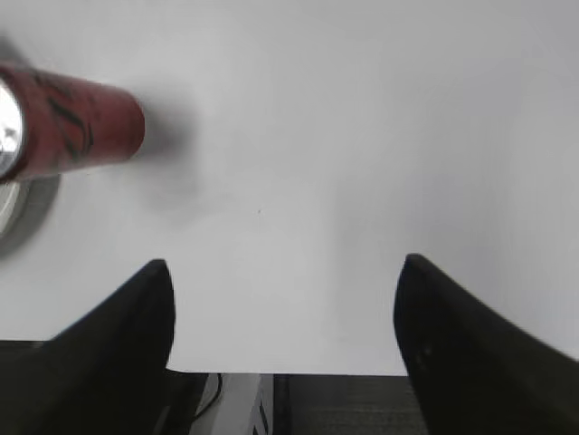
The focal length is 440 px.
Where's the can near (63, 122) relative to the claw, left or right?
Hmm, left.
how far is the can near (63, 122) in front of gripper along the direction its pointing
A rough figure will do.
12 cm or so.
